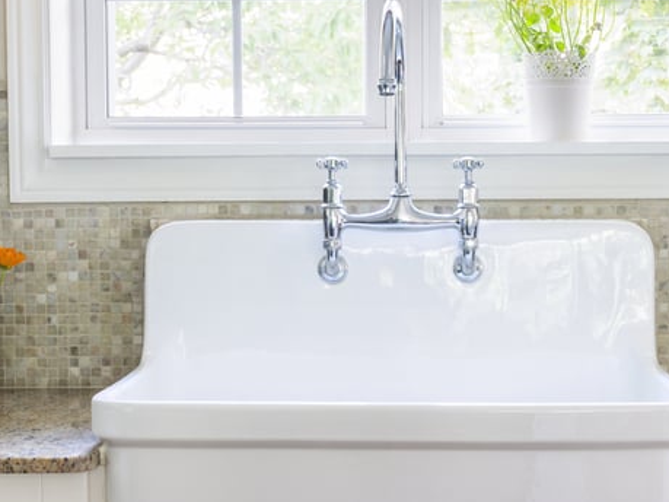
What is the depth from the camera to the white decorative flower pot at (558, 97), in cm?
212.5
